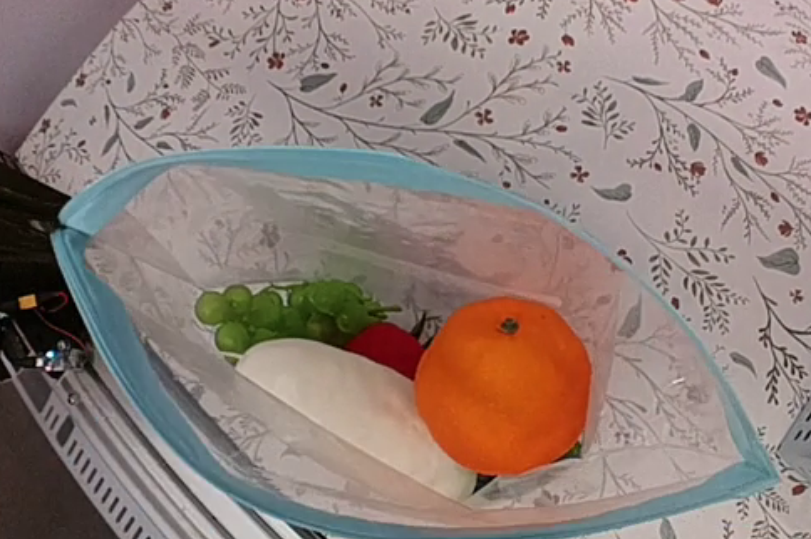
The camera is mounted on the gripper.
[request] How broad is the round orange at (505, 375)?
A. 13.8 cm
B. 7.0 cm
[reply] B
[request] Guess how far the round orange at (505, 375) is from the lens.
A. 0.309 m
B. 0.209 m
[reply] B
